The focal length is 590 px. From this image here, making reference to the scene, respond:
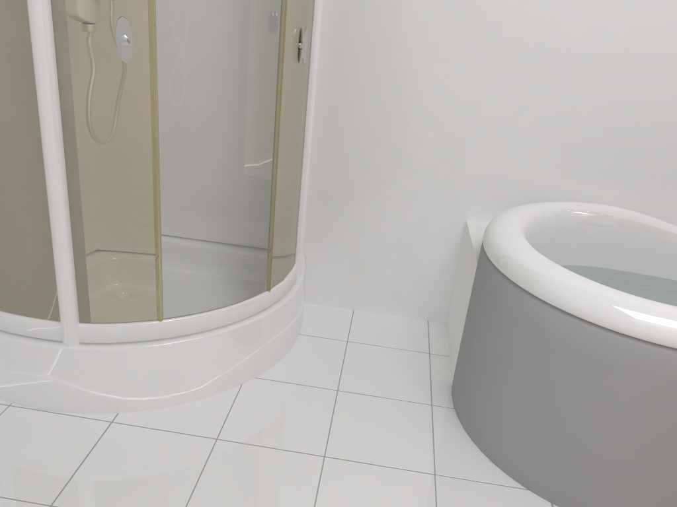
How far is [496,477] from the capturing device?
5.76 ft

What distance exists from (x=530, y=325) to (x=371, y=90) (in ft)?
3.66

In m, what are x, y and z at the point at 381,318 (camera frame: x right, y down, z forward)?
(0.19, 0.29, 2.58)

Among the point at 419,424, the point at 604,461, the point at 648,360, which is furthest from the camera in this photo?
the point at 419,424

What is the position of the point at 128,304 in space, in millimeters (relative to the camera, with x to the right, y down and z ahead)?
(-626, 153, 1749)

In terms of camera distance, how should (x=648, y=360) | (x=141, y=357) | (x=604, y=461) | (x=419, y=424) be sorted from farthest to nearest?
(x=419, y=424), (x=141, y=357), (x=604, y=461), (x=648, y=360)

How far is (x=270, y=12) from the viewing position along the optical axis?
2.17 meters

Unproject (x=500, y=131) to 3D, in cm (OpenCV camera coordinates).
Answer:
(62, -47, 225)

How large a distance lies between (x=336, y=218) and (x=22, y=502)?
4.85 feet

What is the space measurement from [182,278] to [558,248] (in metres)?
1.53

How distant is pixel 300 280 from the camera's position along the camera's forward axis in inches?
90.7

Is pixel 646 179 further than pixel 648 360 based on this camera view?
Yes

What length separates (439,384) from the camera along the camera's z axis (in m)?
2.16

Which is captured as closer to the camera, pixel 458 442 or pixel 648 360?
pixel 648 360

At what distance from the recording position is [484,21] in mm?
2108

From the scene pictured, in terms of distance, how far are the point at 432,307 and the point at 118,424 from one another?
4.47 ft

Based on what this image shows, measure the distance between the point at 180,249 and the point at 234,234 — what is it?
24 cm

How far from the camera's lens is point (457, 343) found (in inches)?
86.3

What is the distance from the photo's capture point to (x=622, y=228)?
2185 millimetres

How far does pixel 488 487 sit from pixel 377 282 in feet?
3.43

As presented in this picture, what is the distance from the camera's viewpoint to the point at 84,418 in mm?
1813

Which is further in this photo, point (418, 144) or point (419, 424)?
point (418, 144)

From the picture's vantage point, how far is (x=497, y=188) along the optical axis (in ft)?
7.66
